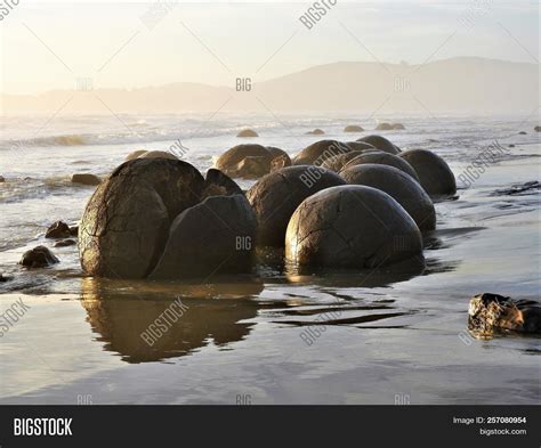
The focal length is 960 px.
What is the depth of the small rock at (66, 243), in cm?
1378.1
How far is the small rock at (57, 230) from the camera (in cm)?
1468.8
